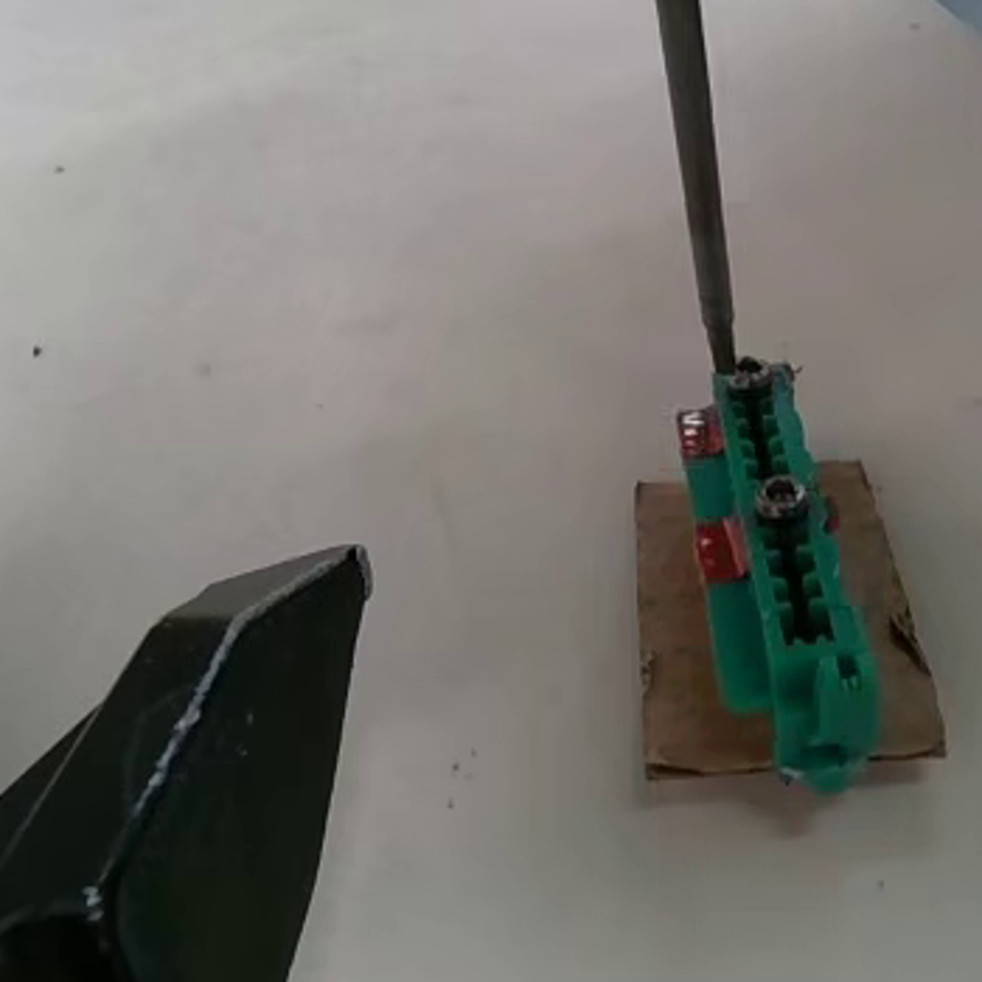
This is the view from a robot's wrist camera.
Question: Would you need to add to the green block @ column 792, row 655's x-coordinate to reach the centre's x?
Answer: no

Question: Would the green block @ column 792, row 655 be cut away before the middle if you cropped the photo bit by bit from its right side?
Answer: yes

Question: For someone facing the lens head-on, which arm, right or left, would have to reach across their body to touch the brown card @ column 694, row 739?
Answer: right

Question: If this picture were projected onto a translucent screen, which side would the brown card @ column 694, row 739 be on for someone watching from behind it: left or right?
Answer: left

